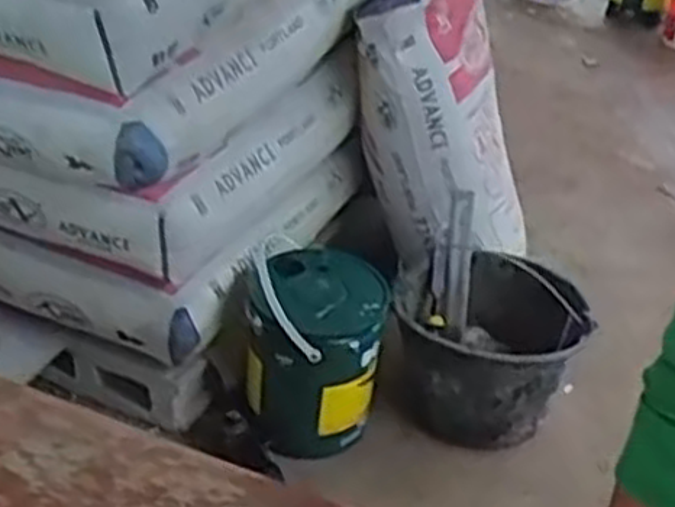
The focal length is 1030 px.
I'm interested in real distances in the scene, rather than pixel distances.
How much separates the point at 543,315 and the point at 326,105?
0.432m

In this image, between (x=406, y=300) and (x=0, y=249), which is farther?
(x=406, y=300)

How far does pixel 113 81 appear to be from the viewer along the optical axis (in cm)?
102.9

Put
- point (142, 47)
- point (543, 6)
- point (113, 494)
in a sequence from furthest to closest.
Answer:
point (543, 6) > point (142, 47) > point (113, 494)

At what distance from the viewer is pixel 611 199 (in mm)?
1998

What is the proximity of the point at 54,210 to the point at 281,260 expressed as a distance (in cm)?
29.0

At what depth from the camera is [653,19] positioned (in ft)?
8.614

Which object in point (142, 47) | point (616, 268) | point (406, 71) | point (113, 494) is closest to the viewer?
point (113, 494)

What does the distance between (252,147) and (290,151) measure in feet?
0.327

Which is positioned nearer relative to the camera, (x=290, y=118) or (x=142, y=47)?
(x=142, y=47)

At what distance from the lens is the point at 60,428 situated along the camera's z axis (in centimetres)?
61.3

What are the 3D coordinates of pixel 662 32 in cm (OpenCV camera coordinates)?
(81.1, -55.1, 256.6)

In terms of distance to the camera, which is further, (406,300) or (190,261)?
(406,300)

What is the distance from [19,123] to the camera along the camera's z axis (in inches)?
43.33

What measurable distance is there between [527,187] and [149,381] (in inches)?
35.59

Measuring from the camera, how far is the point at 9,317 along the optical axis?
51.64 inches

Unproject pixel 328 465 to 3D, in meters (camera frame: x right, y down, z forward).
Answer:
(-0.012, 0.276, 1.338)

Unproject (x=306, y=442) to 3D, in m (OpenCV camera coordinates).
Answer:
(-0.040, 0.243, 1.325)

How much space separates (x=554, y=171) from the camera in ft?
6.546

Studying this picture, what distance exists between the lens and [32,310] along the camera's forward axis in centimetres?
131.0

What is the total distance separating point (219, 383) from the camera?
133.8 cm

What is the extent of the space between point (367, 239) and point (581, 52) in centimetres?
112.5
